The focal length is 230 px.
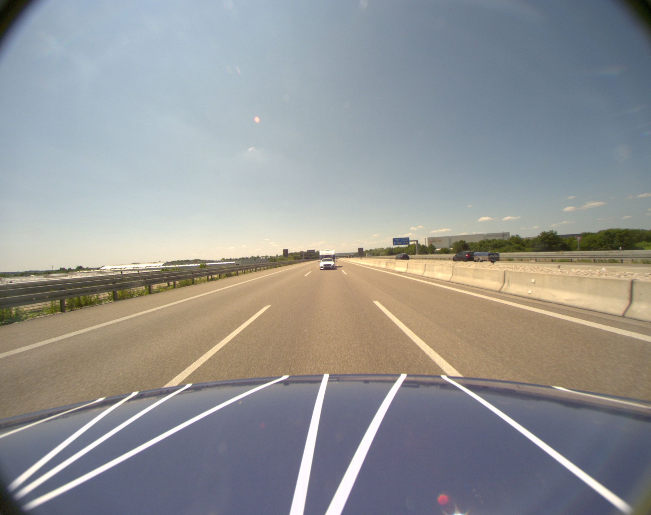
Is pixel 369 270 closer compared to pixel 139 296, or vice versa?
pixel 139 296

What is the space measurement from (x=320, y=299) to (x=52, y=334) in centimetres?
735

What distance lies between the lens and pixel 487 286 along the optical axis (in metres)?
9.21

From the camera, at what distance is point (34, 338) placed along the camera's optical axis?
543 cm

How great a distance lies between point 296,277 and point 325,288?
751 centimetres

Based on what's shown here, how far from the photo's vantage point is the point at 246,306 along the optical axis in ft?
26.8

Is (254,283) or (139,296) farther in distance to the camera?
(254,283)

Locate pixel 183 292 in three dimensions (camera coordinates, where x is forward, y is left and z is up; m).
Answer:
(12.38, 7.78, -1.76)

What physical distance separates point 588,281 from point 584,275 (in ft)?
3.29

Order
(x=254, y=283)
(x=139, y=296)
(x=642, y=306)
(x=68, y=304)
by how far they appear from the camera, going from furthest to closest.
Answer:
1. (x=254, y=283)
2. (x=139, y=296)
3. (x=68, y=304)
4. (x=642, y=306)

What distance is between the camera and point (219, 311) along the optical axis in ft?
24.7

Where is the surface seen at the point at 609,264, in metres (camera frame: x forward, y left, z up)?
(19.35, -23.96, -0.39)

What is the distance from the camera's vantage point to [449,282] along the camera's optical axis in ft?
38.9

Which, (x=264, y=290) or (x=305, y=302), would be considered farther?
(x=264, y=290)

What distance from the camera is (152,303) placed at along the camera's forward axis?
9.48 m

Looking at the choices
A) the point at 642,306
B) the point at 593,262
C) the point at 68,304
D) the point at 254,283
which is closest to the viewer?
the point at 642,306

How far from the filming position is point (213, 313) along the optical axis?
7.18 m

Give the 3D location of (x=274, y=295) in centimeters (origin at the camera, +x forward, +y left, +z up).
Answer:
(1020, 232, -159)

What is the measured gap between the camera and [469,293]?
29.5 feet

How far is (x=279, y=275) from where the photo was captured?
22.3 m

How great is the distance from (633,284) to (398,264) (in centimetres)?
1581

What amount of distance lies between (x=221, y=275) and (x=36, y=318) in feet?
47.2

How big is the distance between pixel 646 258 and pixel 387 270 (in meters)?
19.6
